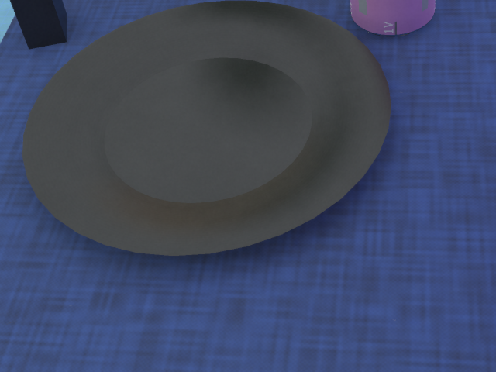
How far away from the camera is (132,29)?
696mm

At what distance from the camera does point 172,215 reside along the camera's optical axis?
0.56 meters

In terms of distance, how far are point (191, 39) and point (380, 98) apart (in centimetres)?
17.0

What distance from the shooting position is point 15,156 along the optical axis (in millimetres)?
635

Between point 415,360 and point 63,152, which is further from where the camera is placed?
point 63,152

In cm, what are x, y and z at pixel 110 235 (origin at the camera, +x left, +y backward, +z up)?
(8.7, -54.8, -3.2)

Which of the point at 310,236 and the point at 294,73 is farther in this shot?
the point at 294,73

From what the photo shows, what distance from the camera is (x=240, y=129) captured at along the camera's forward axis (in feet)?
2.03

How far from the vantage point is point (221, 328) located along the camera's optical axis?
1.675 feet

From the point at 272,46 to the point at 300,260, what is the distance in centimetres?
20.4

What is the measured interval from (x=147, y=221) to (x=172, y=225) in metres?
0.02

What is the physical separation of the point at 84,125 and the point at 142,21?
11.5 centimetres

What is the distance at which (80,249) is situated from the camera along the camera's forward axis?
0.57 metres

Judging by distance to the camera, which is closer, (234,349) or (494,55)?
(234,349)

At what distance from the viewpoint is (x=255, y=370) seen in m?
0.49

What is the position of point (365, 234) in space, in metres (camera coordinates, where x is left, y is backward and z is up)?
(-0.074, -0.545, -0.030)

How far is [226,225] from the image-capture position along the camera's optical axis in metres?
0.55

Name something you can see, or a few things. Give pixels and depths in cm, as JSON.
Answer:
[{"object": "plate", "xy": [206, 128], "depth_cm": 62.4}]
